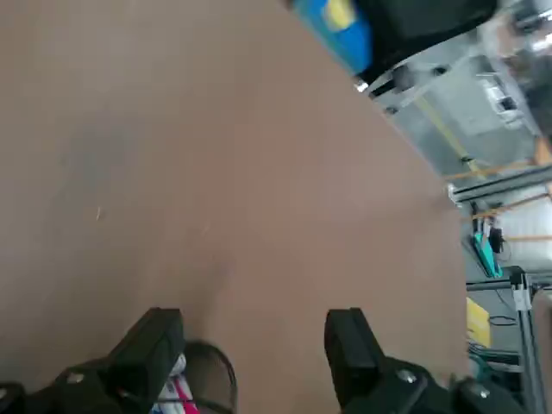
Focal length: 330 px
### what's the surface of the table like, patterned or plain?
mostly plain and smooth

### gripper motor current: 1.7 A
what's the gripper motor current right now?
the gripper motor current is 1.7 A.

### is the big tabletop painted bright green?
no, the tabletop is a plain pinkish brown.

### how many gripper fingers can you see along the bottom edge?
there are two gripper fingers.

### How far does the camera sit from the spot at pixel column 227, row 366?
14.8 in

